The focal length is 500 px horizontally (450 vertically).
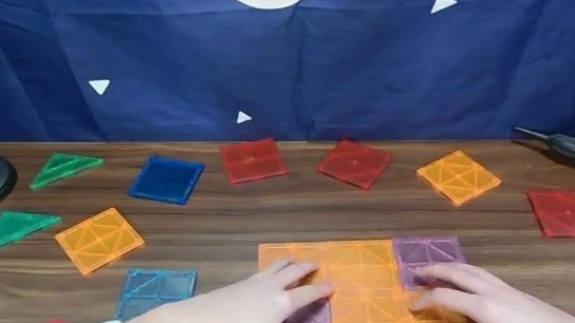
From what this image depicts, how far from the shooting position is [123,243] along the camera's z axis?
21.99 inches

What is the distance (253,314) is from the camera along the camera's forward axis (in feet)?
1.319

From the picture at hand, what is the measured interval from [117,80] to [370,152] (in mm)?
335

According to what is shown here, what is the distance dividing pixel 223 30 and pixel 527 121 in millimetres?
406

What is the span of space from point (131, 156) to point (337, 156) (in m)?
0.278

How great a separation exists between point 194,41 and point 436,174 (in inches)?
13.44

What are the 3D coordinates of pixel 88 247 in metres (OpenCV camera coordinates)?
(-0.225, 0.108, 0.552)

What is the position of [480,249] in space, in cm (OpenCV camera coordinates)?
(21.8, 11.0, 54.8)

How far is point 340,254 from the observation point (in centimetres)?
54.2

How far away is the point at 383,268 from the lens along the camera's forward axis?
1.731 feet

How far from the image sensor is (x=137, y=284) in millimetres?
519

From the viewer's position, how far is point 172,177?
0.641 metres

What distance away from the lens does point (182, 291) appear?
0.514 metres

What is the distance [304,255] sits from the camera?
0.539 meters

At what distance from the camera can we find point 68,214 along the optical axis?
59.7cm

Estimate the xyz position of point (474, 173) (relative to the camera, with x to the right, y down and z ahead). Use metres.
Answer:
(0.238, 0.017, 0.635)

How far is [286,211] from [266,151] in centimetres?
11.7

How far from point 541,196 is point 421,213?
0.154 m
